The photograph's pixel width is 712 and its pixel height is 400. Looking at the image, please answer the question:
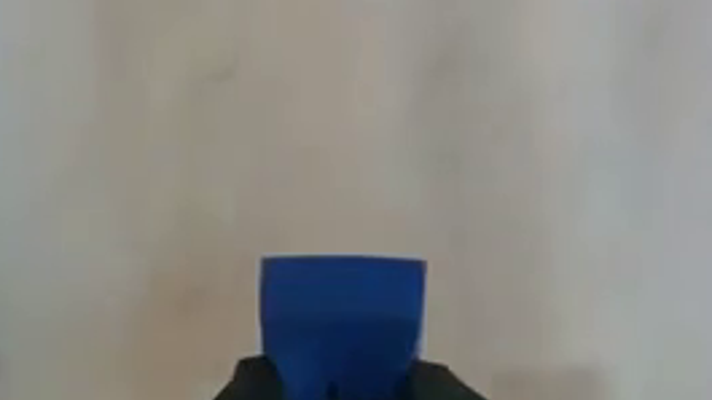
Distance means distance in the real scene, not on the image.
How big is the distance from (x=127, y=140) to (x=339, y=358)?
0.08m

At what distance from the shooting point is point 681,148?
183 mm

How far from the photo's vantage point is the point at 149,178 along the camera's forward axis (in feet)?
0.53

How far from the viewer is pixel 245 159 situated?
16.6 centimetres

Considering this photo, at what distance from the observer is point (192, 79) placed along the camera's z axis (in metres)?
0.17

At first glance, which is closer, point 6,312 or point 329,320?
point 329,320

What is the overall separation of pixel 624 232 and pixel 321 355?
9.9 cm

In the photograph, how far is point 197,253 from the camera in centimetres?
16.3

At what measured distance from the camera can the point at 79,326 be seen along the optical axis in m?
0.16

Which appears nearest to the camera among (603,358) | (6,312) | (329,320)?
(329,320)

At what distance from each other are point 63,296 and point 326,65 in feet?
0.22

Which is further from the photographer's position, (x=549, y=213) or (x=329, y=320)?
(x=549, y=213)

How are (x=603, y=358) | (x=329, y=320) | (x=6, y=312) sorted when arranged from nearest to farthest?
(x=329, y=320) → (x=6, y=312) → (x=603, y=358)

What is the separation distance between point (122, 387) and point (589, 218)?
0.10 m

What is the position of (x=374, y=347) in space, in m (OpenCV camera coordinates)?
(0.002, 0.017, 0.099)

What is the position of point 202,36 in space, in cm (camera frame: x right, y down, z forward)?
(-3.0, -3.1, 16.8)

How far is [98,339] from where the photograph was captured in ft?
0.52

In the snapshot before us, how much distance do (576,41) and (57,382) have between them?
0.12 metres

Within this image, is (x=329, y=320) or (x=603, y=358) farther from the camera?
(x=603, y=358)

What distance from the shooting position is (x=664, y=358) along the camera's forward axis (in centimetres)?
17.7

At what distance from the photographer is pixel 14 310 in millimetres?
155

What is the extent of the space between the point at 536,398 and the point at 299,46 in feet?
0.27

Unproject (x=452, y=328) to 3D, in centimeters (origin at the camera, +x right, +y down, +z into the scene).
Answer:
(1.8, 2.5, 17.0)
